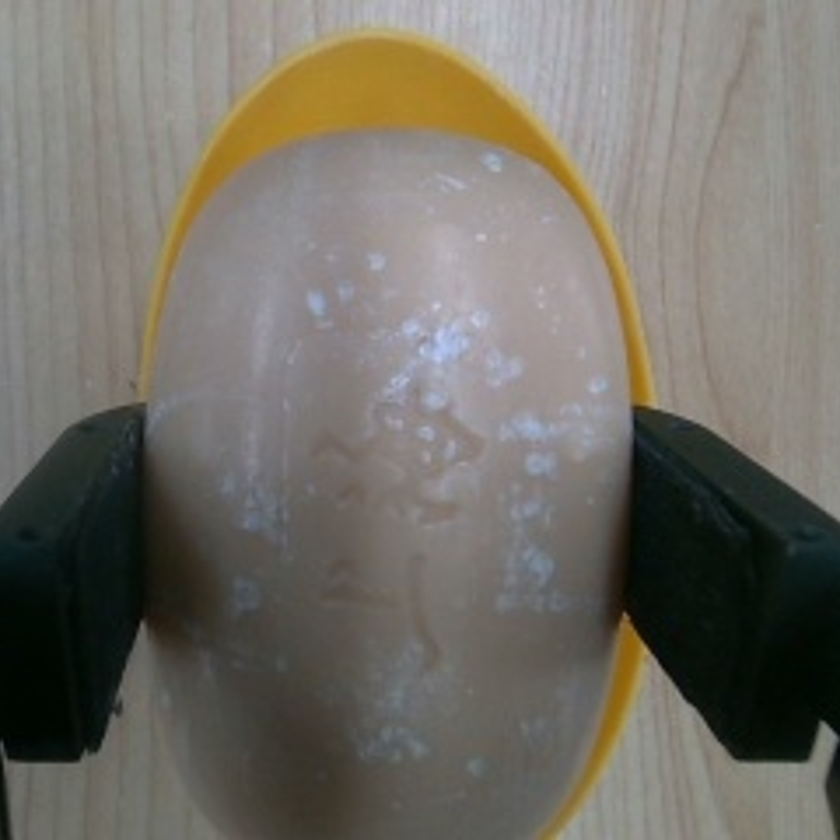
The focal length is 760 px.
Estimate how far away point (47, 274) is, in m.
0.16
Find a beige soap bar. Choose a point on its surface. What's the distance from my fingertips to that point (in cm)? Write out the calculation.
Where the fingertips would meet: pixel (377, 463), depth ≈ 11.2 cm
Beige soap bar: pixel (393, 425), depth ≈ 7.3 cm
Ahead = object depth − fingertip depth = 7.3 − 11.2 = -3.9 cm
Right of the fingertips ≈ -0.2 cm
Down from the fingertips ≈ -0.6 cm
Total distance = √(ahead² + right² + down²) = √((-3.9)² + (-0.2)² + (-0.6)²) = 4.0 cm
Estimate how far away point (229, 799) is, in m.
0.08
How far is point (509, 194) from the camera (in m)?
0.08
